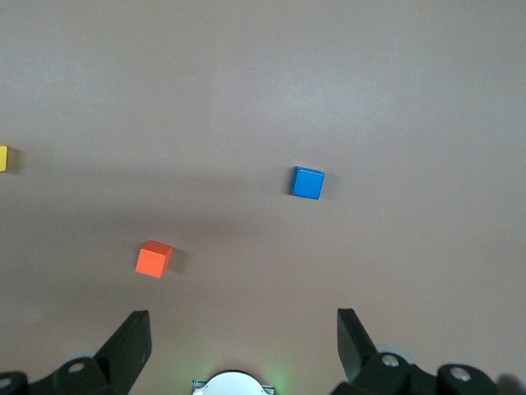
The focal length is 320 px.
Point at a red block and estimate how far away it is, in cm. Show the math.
Position in the image: (154, 255)
Edges: (149, 275), (158, 243)
Size in pixels = √((158 - 149)² + (275 - 243)²) = 33 px
Actual size ≈ 6.5 cm
Distance = focal length · actual size / size in pixels = 320 · 6.5 / 33 = 63.0 cm
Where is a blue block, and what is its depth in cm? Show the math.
Position in the image: (307, 183)
Edges: (293, 180), (321, 186)
Size in pixels = √((321 - 293)² + (186 - 180)²) = 29 px
Actual size ≈ 5.1 cm
Distance = focal length · actual size / size in pixels = 320 · 5.1 / 29 = 56.3 cm
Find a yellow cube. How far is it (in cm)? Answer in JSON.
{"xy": [2, 147], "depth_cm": 60.1}
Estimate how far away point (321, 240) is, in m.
0.653
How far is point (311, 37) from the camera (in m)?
0.574
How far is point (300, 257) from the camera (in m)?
0.660
